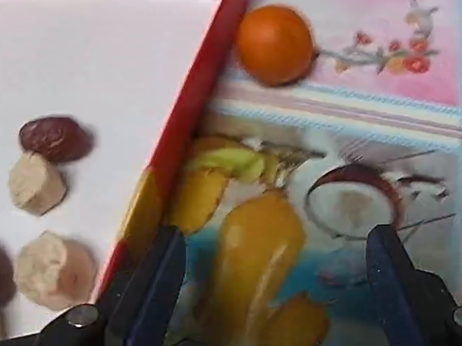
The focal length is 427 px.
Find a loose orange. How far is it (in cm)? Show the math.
Pixel: (276, 46)
Edges: (259, 5), (289, 85)
Size in pixels = √((289 − 259)² + (85 − 5)²) = 85 px
True size ≈ 3.4 cm
Depth = focal length × true size ÷ size in pixels = 427 × 3.4 ÷ 85 = 17.1 cm
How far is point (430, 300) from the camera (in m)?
0.081
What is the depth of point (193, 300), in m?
0.127
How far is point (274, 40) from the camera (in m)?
0.160
